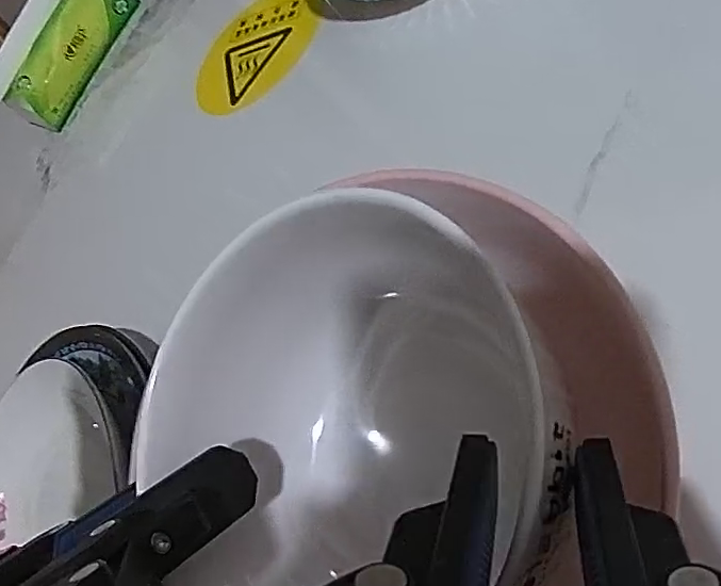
(1) At what distance from the camera does the surface at (153, 417) appear?
Solution: 170 mm
(2) i need the depth for the surface at (67, 442)
Solution: 327 mm
(3) For the surface at (620, 364) and the surface at (381, 160), which is farther from the camera?
Solution: the surface at (381, 160)
(4) nearer the camera? the surface at (494, 0) or the surface at (245, 533)
Solution: the surface at (245, 533)
